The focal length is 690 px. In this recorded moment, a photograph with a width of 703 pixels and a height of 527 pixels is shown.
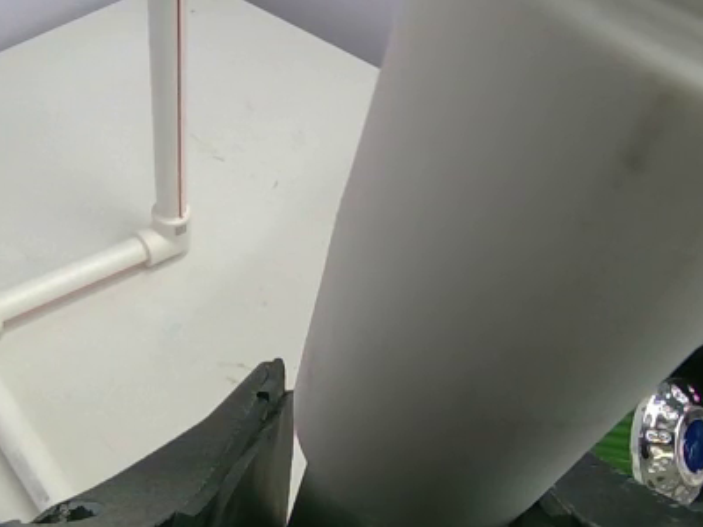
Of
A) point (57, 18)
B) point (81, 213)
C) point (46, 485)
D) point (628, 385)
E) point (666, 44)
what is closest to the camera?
point (666, 44)

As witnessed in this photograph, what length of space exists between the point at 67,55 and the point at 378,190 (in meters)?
0.798

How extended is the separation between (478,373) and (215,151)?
679 mm

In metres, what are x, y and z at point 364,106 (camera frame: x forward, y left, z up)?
(0.825, -0.016, 0.184)

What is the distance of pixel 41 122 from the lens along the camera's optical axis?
0.693 m

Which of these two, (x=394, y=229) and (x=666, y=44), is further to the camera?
(x=394, y=229)

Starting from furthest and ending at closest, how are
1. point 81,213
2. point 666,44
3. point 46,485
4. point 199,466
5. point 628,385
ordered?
point 81,213 → point 46,485 → point 199,466 → point 628,385 → point 666,44

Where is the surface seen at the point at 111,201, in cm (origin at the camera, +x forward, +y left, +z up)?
(64.4, 21.8, 5.6)

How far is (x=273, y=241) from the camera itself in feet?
2.135

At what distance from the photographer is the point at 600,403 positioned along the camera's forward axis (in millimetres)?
67

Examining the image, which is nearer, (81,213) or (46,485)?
(46,485)

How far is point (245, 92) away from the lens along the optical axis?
796mm

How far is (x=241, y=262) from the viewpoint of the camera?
627 millimetres

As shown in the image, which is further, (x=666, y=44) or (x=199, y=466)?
(x=199, y=466)

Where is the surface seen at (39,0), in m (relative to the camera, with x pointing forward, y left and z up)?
(0.775, 0.336, 0.283)

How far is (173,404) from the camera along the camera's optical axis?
0.520 meters

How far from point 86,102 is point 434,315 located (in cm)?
73.7

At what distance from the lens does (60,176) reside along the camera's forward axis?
2.135 ft

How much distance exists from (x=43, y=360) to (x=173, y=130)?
198mm

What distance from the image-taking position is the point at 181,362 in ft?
1.791

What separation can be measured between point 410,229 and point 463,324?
0.010 m

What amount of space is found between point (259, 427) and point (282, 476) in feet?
0.054

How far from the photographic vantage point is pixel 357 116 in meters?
0.808
